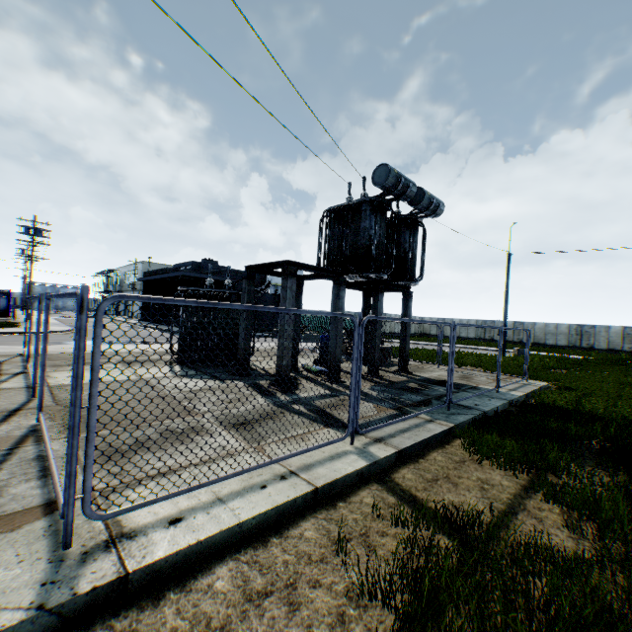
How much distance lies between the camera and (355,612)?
2439 mm

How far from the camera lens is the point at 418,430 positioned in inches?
245

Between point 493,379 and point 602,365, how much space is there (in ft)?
28.6

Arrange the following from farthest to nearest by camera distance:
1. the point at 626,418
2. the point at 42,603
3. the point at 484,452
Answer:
the point at 626,418 > the point at 484,452 > the point at 42,603

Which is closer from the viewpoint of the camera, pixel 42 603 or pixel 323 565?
pixel 42 603

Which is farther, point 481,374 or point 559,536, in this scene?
point 481,374

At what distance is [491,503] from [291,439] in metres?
2.94

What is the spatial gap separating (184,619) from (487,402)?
885 cm

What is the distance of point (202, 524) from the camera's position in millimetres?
3068

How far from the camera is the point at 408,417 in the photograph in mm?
6465

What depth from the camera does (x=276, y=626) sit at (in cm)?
229

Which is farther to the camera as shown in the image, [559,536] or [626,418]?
[626,418]

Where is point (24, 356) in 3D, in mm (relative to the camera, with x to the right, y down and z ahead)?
(-10490, 1473, 11359)

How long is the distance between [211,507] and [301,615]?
4.63 ft

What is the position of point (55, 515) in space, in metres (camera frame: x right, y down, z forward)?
(-2.52, 1.94, 3.06)

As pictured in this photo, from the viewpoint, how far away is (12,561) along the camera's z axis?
2.50 metres

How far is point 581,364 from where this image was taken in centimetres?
1712

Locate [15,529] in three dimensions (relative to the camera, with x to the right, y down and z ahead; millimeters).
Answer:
(-2704, 1923, 2842)

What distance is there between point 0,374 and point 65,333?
17.1 meters

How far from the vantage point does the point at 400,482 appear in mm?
4484

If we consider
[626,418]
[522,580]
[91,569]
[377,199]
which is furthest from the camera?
[377,199]

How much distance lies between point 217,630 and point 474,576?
1.92 meters

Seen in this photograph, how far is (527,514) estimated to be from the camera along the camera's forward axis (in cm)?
389
